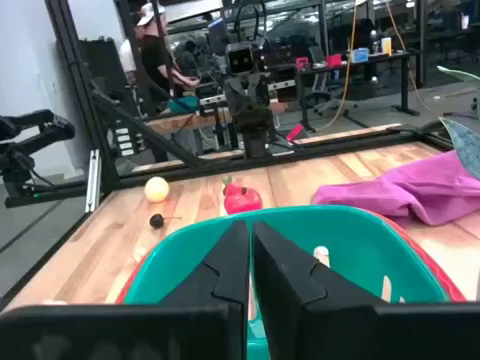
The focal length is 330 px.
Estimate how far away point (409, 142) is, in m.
0.74
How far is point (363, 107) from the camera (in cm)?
463.1
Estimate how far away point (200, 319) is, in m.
0.04
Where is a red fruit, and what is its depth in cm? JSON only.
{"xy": [242, 201], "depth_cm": 48.5}
